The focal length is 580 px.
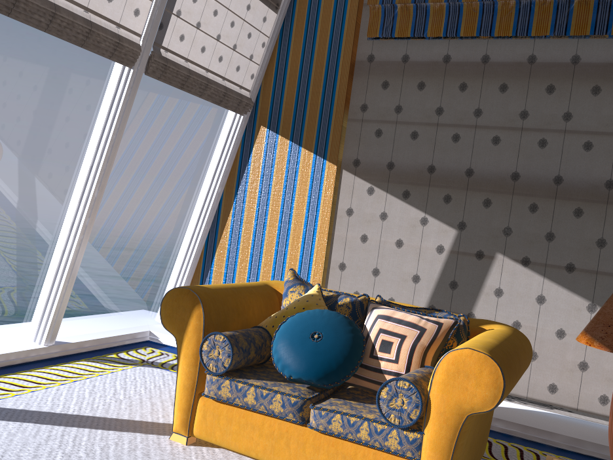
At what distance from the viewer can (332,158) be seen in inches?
199

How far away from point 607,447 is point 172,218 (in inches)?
1094

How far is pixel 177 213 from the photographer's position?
3004cm

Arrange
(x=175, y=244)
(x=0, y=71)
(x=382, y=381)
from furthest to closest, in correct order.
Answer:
(x=175, y=244) → (x=0, y=71) → (x=382, y=381)

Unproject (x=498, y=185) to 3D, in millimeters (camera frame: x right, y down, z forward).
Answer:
(1492, -343, 4464)

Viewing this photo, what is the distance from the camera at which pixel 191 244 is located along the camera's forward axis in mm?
5549

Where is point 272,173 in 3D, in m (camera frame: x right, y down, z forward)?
(-0.31, -0.52, 5.32)

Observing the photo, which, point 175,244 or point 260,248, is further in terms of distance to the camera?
point 175,244

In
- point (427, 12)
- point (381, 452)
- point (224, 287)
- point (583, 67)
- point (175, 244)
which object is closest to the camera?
point (381, 452)

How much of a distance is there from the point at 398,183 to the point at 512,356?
2405 mm

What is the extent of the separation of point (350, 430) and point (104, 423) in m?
1.45

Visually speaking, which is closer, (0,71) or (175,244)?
(0,71)

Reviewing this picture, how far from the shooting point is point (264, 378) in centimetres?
298

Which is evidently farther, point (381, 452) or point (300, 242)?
point (300, 242)

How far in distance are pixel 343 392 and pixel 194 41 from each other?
9.68 feet

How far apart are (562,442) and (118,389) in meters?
2.94

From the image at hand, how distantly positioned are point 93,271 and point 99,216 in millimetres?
2639

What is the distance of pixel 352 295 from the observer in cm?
336

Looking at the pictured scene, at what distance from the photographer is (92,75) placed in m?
26.7

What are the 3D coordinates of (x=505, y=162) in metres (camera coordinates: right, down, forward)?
(1.54, -0.52, 4.45)

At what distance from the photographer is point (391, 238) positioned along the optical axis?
4.83m

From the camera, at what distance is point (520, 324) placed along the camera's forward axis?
14.2 feet

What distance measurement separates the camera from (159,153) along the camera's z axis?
1147 inches
